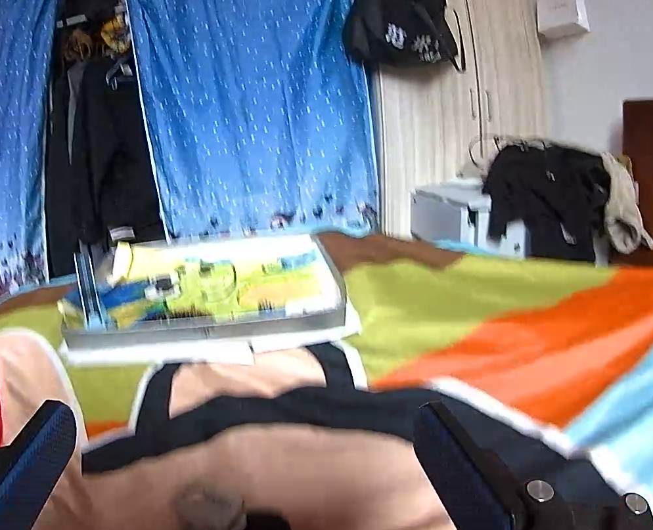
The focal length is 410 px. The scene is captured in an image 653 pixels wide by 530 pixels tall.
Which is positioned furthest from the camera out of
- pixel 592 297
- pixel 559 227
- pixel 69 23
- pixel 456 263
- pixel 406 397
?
pixel 69 23

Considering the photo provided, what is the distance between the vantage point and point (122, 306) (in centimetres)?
50.2

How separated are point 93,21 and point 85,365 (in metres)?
1.172

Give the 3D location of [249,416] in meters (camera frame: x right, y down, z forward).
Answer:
(-0.070, 0.144, 0.362)

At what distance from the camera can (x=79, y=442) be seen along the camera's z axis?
0.326 m

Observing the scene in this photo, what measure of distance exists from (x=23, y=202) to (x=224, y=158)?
654 mm

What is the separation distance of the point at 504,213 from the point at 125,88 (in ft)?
3.719

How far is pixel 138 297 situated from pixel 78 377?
0.171m

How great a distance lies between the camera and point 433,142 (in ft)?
4.033

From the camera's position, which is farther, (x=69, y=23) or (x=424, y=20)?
(x=69, y=23)

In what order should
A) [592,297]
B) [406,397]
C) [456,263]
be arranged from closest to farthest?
1. [406,397]
2. [592,297]
3. [456,263]

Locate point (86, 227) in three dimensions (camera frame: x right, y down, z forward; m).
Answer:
(-0.734, -0.127, 1.086)

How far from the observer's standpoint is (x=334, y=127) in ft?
3.617

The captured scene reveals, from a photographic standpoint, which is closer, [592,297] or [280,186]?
[592,297]

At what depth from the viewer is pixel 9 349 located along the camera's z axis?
0.389 meters

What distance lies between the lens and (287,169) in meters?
1.128

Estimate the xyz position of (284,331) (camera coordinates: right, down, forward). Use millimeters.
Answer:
(-47, 75, 450)

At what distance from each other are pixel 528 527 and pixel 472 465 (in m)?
0.022

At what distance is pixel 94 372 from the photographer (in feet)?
1.266

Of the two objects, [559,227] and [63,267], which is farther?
[63,267]

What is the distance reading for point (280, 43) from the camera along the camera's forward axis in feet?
3.480

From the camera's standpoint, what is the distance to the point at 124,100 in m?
1.066

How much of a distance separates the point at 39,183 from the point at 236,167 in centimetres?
63.8
